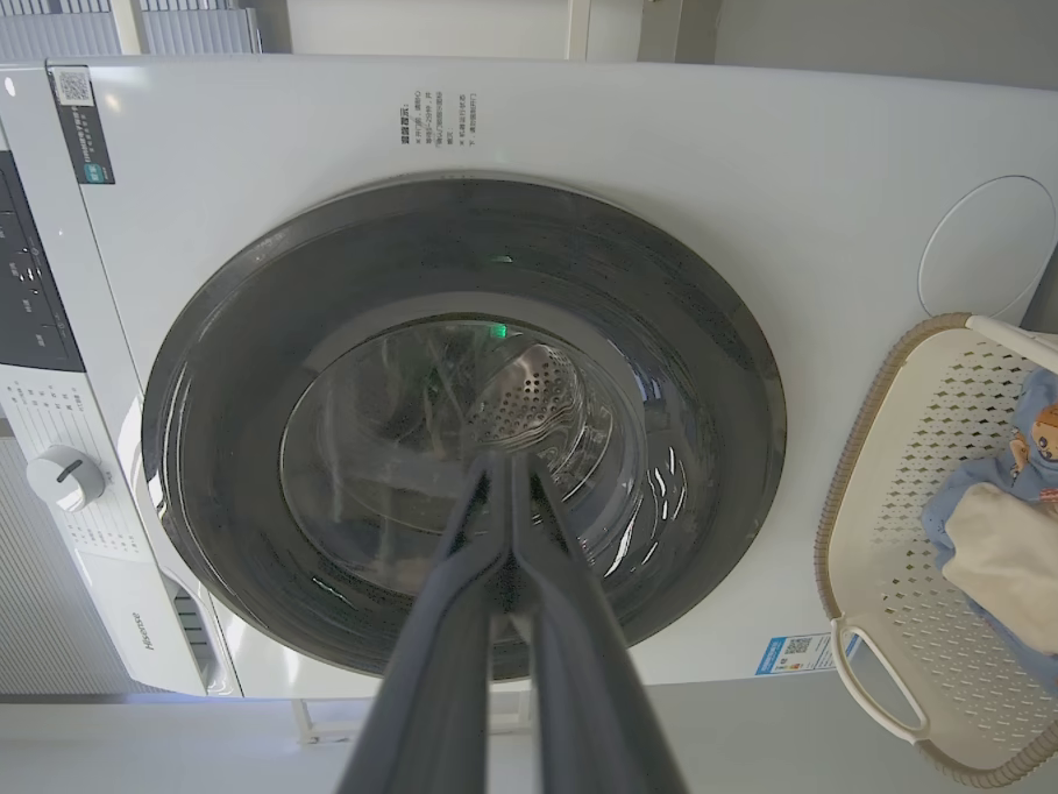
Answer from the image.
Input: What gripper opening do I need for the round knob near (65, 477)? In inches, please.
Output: Maybe 2 in.
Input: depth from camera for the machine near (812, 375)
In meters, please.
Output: Close to 0.44 m.
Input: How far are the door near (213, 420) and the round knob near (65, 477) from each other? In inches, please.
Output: 6 in
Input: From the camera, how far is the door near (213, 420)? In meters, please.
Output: The depth is 0.39 m.
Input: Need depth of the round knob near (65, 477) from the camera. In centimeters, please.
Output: Maybe 43 cm.
